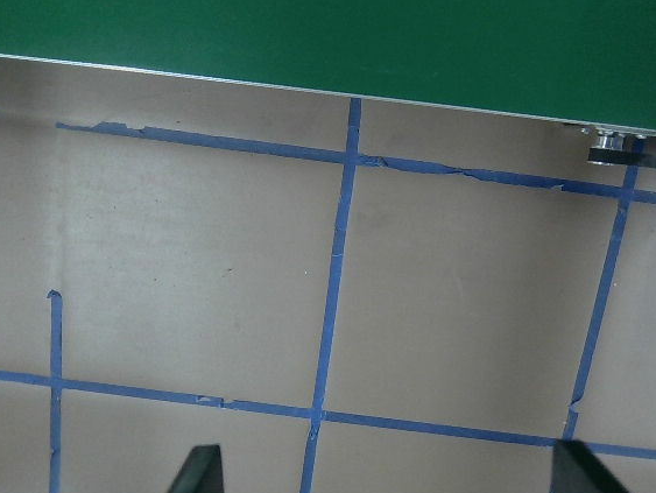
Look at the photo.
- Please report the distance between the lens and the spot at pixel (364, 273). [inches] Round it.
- 19 inches.
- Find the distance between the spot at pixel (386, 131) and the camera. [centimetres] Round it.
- 45 centimetres.
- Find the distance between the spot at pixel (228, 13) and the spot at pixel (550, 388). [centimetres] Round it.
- 41 centimetres.
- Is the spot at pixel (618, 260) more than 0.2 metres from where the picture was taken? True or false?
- True.
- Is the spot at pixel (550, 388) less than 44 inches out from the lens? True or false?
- True.
